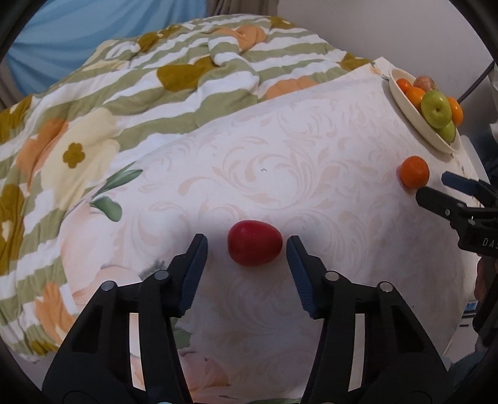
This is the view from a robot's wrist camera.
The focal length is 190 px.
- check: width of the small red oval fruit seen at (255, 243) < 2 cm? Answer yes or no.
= no
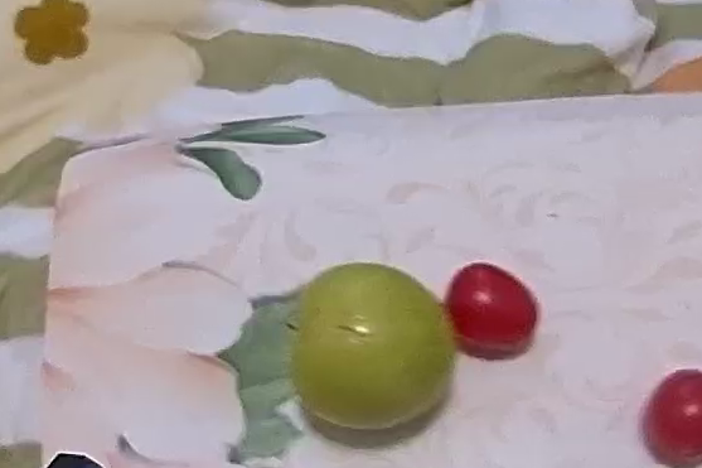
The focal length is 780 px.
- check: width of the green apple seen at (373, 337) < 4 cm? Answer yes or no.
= no
